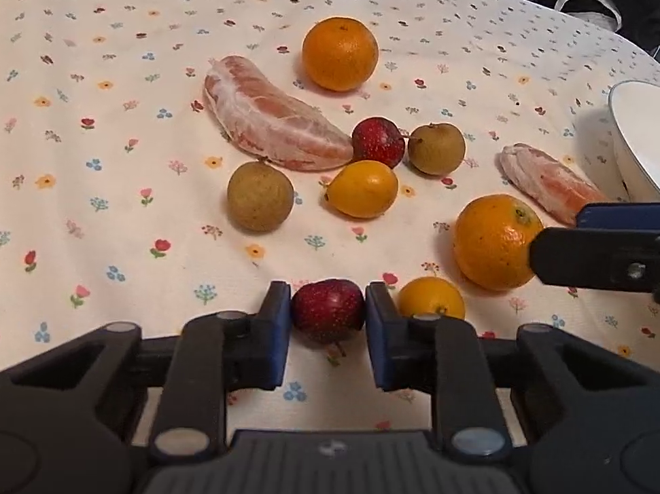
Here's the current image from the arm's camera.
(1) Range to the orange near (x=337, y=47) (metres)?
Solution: 0.263m
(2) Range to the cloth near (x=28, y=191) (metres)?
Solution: 0.175m
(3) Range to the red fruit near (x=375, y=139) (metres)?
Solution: 0.227m
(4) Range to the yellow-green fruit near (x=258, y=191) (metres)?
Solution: 0.186m
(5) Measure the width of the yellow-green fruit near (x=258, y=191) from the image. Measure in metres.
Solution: 0.025m
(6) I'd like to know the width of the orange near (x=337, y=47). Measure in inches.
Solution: 1.6in
